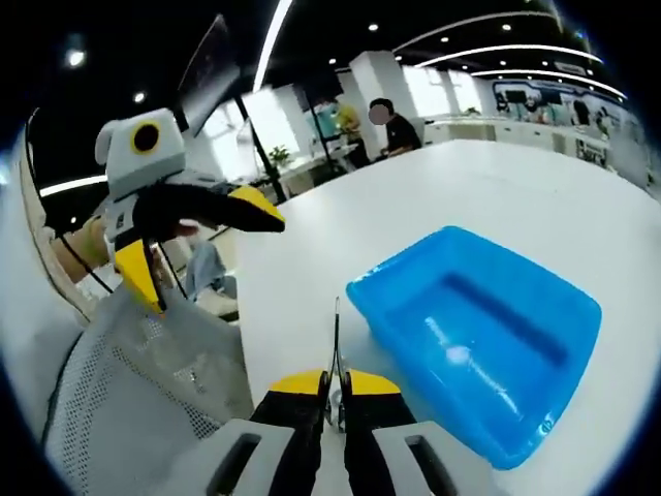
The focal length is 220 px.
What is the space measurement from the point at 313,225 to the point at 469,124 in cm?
305.5

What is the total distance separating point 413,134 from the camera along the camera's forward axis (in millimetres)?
1683

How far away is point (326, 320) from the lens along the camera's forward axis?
0.22m

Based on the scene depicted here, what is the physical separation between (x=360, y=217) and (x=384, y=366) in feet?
0.98

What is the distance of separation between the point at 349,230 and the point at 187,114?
112.2cm

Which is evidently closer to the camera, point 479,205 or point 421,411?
point 421,411

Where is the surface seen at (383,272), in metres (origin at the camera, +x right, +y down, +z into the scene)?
(0.040, 0.007, 0.173)

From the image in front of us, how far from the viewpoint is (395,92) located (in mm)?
2844

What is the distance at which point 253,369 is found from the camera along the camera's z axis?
192 mm

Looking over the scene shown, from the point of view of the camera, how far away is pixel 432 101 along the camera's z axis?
374.5 cm

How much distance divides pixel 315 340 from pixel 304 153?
14.255ft

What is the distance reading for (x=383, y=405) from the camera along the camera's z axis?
6.7 centimetres

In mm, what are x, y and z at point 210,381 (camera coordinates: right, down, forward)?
(-125, 119, 171)

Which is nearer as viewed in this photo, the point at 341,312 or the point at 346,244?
the point at 341,312

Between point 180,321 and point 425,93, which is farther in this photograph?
point 425,93

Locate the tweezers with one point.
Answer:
[337, 335]

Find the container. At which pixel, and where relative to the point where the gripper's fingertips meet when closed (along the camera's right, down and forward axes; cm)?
(485, 331), offset (11.7, -0.8, 1.2)

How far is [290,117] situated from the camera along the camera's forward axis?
11.440ft

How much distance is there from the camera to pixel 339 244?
34.3 centimetres
